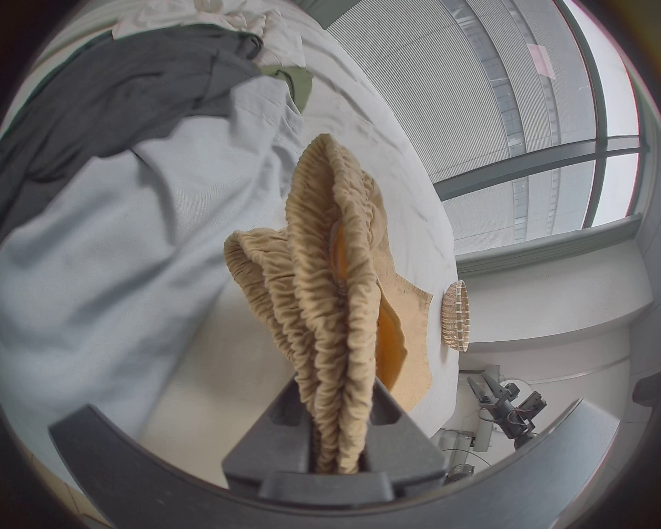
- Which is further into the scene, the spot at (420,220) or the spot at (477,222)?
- the spot at (477,222)
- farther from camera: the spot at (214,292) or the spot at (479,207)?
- the spot at (479,207)
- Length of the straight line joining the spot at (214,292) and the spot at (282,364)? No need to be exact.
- approx. 9 cm
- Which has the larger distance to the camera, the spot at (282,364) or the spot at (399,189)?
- the spot at (399,189)
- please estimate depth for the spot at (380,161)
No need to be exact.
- approx. 39 cm
